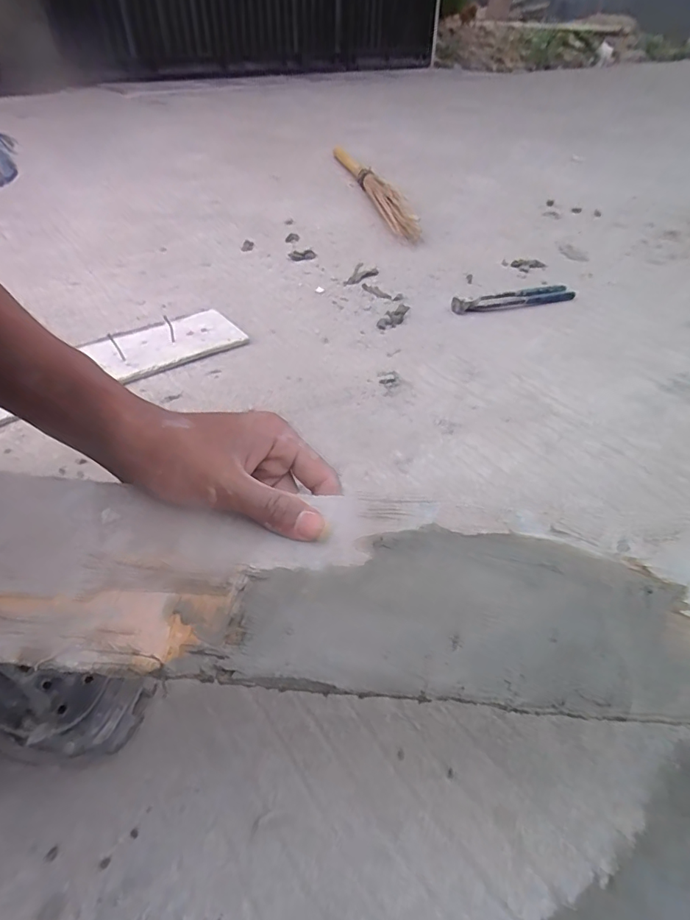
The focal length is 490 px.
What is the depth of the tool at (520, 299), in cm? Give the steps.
Opposite edges: (450, 308), (573, 291)
Real size across the line of sight ≈ 21.5 cm
Size in pixels = √((573 - 450)² + (308 - 291)²) = 124 px
Depth = focal length · real size / size in pixels = 490 · 21.5 / 124 = 85.0 cm
